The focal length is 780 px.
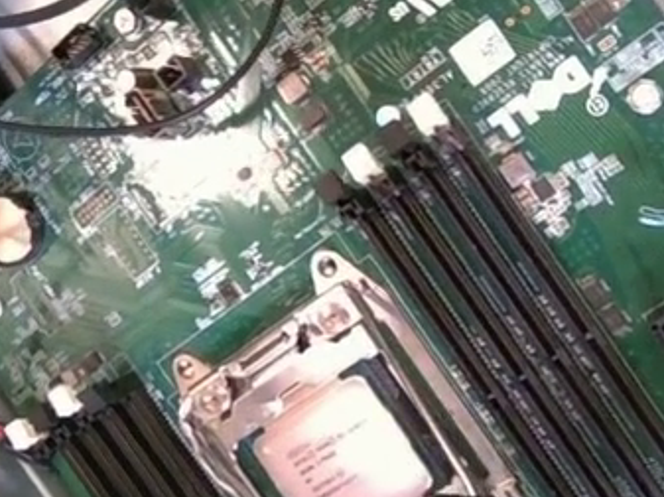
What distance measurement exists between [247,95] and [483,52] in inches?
2.58

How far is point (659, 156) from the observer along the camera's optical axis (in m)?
0.186

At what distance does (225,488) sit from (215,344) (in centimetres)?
4.4

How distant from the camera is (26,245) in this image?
0.794 ft

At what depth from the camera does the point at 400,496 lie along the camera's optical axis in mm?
212

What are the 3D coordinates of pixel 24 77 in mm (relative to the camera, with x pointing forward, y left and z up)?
(260, 97, 54)

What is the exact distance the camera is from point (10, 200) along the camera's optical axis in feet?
0.797

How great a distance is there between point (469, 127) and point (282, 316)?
0.246 feet

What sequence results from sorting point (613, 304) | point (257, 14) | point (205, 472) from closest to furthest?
point (613, 304) → point (257, 14) → point (205, 472)

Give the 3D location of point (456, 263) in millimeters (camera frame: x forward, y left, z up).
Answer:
(200, -32, -4)

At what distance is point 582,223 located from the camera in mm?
194

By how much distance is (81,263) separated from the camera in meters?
0.244

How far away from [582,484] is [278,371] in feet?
0.292

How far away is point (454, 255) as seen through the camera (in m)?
0.201

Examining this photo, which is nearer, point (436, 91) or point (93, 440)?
point (436, 91)

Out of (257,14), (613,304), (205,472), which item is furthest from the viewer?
(205,472)

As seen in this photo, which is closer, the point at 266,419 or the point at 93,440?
the point at 266,419

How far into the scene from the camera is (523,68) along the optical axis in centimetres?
19.4

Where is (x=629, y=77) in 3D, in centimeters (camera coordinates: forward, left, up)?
(18.6, -7.3, 4.2)

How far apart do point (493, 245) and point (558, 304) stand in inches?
0.89

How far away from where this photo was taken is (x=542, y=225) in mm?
197

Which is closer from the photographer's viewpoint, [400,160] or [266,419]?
[400,160]
